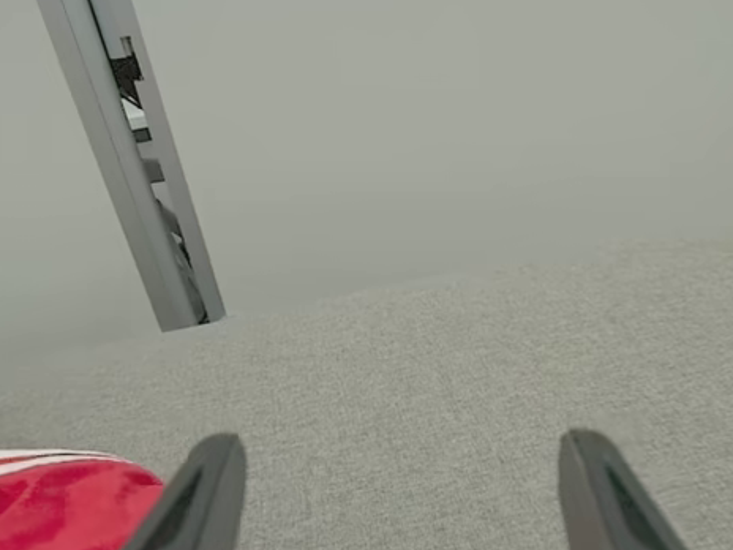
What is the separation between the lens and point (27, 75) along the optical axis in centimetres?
66.9

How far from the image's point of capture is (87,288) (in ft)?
2.428

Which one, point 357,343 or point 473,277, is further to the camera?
point 473,277

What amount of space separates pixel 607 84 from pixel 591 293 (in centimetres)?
37.1

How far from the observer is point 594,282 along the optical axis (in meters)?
0.431

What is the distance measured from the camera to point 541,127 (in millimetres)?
736

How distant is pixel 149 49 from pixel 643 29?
42.4 cm

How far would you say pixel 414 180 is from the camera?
745mm

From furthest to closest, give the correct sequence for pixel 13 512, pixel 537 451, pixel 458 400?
pixel 458 400 > pixel 537 451 > pixel 13 512

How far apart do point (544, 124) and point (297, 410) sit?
484 mm

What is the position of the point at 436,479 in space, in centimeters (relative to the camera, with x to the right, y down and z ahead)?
(2.5, 7.4, 27.7)

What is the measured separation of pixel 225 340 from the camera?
1.409 feet

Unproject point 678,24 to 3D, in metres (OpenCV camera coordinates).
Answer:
(0.273, -0.218, 0.714)

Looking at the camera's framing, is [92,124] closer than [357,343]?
No

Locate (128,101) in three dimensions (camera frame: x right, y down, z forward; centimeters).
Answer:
(-20.5, -14.6, 70.4)

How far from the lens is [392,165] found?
28.99 inches

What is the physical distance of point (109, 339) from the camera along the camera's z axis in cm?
75.9

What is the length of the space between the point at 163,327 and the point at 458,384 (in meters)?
0.493

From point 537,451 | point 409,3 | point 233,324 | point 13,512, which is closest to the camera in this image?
point 13,512

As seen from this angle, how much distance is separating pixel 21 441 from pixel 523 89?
1.743 ft

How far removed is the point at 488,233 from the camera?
0.770 metres

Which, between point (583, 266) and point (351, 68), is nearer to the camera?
point (583, 266)

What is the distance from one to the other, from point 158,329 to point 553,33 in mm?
452
